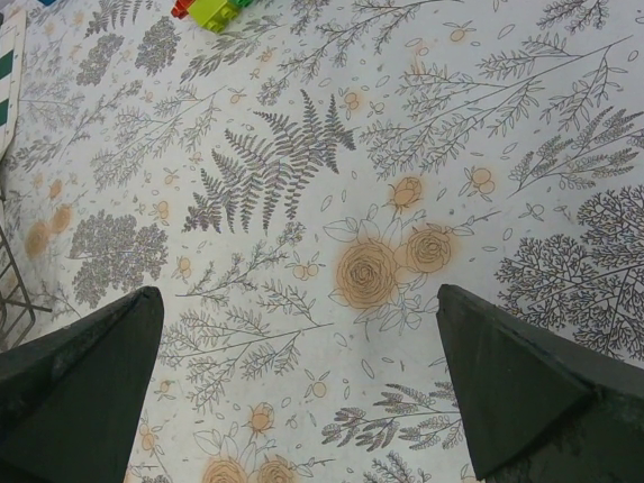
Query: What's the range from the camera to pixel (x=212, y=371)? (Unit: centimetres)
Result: about 34.4 centimetres
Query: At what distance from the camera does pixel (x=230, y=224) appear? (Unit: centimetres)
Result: about 36.5 centimetres
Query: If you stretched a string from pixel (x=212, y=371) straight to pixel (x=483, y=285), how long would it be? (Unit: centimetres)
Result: about 19.4 centimetres
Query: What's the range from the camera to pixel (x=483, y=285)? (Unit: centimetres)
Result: about 27.0 centimetres
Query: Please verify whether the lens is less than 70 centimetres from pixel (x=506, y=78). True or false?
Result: true
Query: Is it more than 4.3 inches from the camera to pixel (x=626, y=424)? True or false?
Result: false
